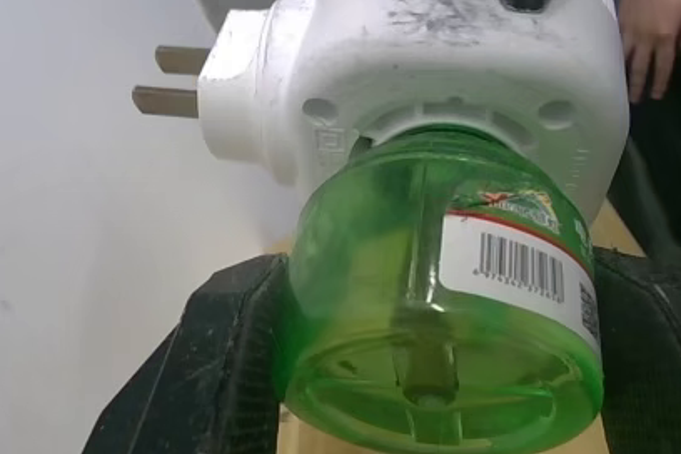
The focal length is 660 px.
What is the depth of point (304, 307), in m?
0.080
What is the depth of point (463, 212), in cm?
7.5
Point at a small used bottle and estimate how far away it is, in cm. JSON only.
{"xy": [439, 329], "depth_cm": 7.0}
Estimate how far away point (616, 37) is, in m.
0.098
